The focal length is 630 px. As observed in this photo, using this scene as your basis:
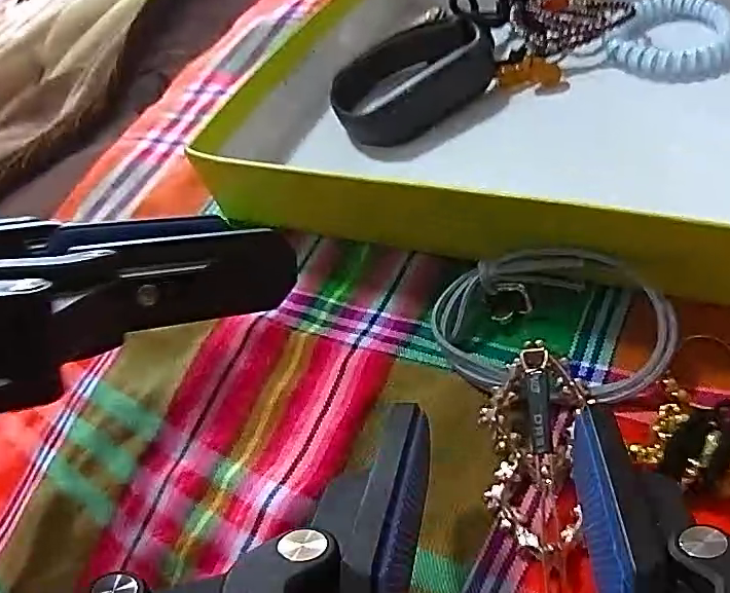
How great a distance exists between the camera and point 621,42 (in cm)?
19.7

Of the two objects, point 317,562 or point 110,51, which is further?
point 110,51

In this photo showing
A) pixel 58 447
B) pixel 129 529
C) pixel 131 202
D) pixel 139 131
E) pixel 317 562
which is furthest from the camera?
pixel 139 131

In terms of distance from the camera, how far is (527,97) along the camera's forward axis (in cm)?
21.0

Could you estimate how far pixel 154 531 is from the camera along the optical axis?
0.544 feet

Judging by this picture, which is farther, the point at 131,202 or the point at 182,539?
the point at 131,202

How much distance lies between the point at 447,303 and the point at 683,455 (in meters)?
0.071

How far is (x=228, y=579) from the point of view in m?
0.077

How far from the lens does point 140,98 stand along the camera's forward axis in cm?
50.5

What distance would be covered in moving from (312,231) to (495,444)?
0.101m

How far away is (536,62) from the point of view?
210 mm

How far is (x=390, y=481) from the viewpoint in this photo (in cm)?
9.6

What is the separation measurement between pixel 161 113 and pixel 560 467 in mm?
284

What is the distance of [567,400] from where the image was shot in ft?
0.434

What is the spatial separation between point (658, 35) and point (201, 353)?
20.0cm

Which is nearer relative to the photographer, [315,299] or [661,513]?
[661,513]

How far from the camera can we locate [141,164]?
0.296m

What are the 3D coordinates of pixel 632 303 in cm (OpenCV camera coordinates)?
(6.6, 0.2, 14.8)

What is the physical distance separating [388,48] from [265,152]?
64 millimetres

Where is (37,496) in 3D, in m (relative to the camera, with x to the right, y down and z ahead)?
(-0.117, 0.069, 0.192)

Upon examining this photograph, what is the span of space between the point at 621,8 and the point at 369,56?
0.102m

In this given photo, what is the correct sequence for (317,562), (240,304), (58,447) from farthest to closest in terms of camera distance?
(58,447) → (240,304) → (317,562)

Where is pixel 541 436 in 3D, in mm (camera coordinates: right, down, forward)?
(37, 30, 130)
